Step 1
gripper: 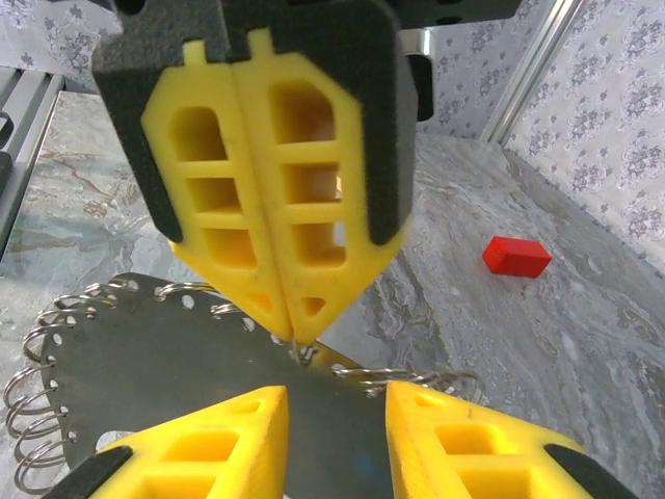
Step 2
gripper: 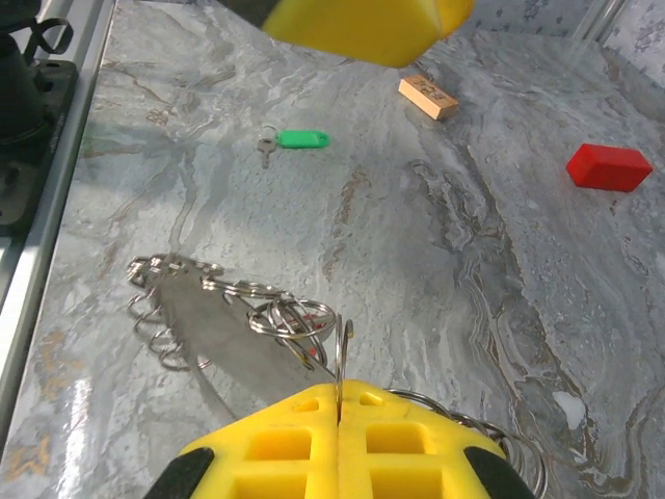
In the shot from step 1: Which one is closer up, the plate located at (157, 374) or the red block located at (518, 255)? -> plate
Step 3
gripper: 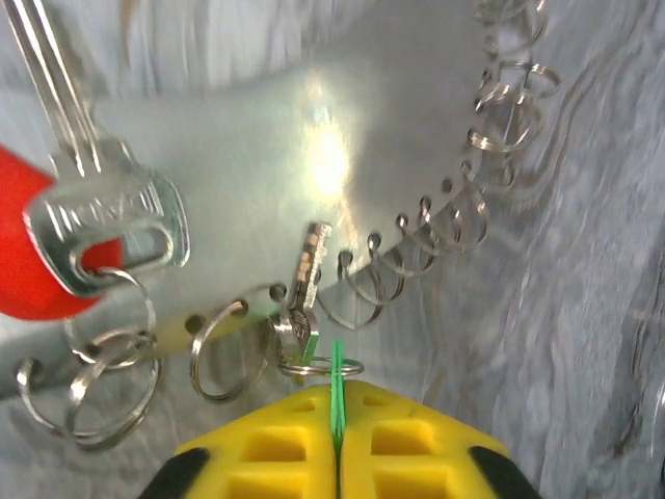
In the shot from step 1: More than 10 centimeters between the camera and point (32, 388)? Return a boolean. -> True
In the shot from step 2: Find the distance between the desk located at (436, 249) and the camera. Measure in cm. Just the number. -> 30.0
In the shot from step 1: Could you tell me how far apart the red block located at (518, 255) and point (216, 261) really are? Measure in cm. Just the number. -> 39.9
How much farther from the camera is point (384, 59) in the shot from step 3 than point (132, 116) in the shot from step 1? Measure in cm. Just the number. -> 3.9
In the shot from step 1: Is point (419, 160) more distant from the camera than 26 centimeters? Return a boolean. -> True
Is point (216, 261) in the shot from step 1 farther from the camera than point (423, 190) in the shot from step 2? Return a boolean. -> False
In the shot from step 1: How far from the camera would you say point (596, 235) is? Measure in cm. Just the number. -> 57.6
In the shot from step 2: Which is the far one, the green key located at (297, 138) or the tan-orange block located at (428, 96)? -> tan-orange block
